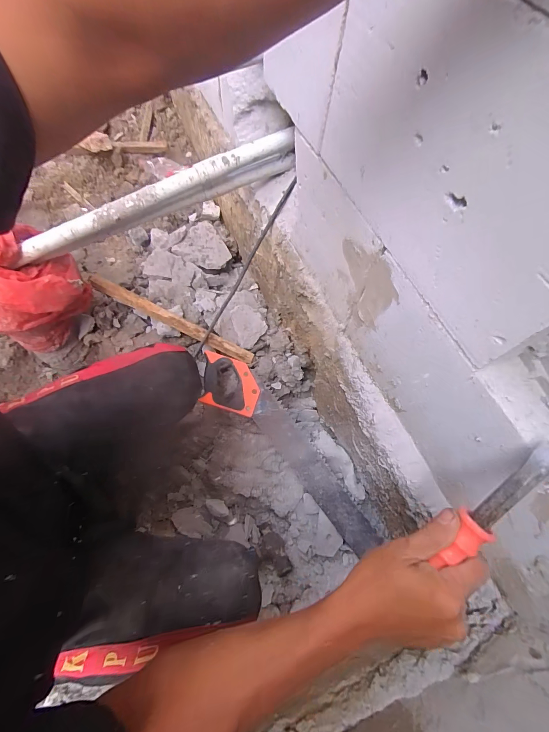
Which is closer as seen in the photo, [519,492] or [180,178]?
[519,492]

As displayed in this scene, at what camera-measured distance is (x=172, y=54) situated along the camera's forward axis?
0.18 meters

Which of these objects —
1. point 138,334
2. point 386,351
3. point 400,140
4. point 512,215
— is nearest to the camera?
point 512,215

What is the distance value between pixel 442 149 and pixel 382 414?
0.34 meters

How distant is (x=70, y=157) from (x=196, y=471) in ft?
3.55

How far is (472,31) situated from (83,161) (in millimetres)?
1183

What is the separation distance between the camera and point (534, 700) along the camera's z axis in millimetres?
278

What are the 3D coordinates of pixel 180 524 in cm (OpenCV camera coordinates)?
(-20.2, 33.9, 67.0)

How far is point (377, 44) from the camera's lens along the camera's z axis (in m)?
0.29

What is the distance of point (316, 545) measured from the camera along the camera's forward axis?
2.028ft

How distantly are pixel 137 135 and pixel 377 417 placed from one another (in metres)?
1.21

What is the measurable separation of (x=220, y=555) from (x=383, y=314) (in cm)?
40.3

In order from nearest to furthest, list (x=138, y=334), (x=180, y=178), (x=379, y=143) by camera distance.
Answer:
(x=379, y=143)
(x=180, y=178)
(x=138, y=334)

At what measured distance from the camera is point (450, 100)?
0.25 meters

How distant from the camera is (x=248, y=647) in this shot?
11.20 inches

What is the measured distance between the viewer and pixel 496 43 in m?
0.21

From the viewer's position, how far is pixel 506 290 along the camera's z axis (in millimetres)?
255

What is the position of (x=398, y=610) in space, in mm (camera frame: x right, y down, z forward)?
(106, 209, 267)

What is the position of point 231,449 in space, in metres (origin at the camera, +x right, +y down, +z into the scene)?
(-0.095, 0.184, 0.692)

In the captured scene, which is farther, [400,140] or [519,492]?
[400,140]

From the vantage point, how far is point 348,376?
1.746 ft

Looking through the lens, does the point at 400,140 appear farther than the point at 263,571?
No

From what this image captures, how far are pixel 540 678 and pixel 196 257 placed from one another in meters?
0.89
